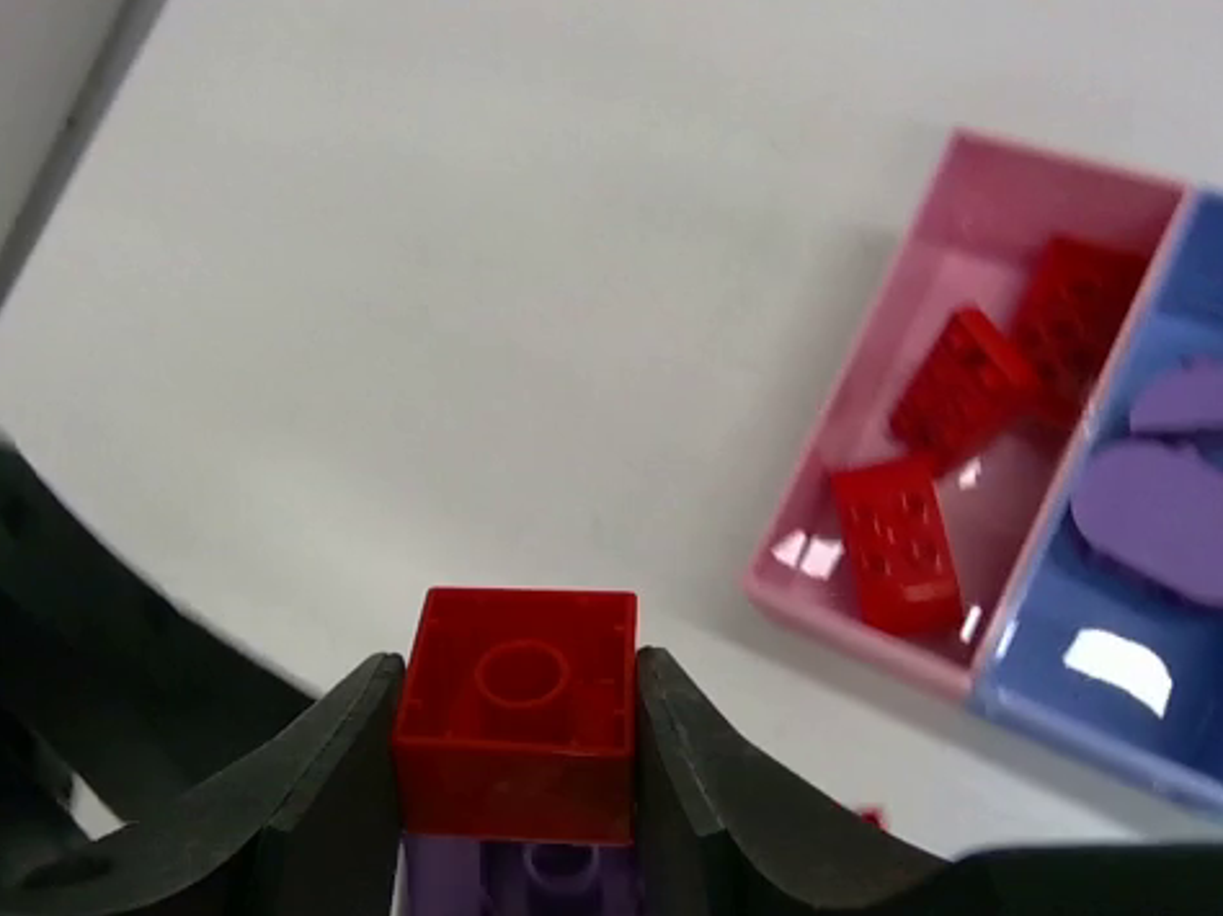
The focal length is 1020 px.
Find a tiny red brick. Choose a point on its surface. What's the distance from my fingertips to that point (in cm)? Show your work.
Where the fingertips would meet: pixel (521, 673), depth ≈ 14.9 cm
Tiny red brick: pixel (514, 713), depth ≈ 13.6 cm
Ahead = object depth - fingertip depth = 13.6 - 14.9 = -1.3 cm
Right of the fingertips ≈ 0.0 cm
Down from the fingertips ≈ 0.4 cm
Straight-line distance = sqrt(ahead^2 + right^2 + down^2) = sqrt((-1.3)^2 + 0.0^2 + 0.4^2) = 1.4 cm
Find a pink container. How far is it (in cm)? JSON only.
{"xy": [1002, 197], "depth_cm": 34.6}
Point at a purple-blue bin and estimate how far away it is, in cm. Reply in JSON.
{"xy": [496, 914], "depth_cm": 17.4}
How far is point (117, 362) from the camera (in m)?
0.517
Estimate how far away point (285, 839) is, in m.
0.081
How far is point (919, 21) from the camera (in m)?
0.418
